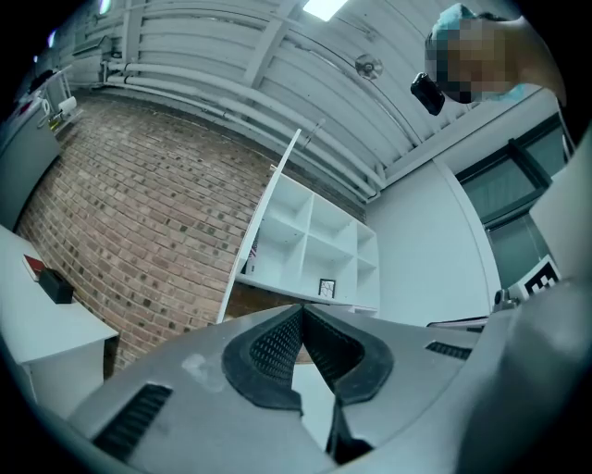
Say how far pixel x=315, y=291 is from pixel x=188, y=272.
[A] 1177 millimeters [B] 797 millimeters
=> B
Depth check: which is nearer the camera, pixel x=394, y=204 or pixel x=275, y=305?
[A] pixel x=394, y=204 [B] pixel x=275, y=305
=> B
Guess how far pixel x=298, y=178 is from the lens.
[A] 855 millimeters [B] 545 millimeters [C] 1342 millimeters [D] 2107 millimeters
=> C
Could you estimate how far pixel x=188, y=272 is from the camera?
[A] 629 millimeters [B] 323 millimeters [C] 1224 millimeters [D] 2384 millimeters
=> A
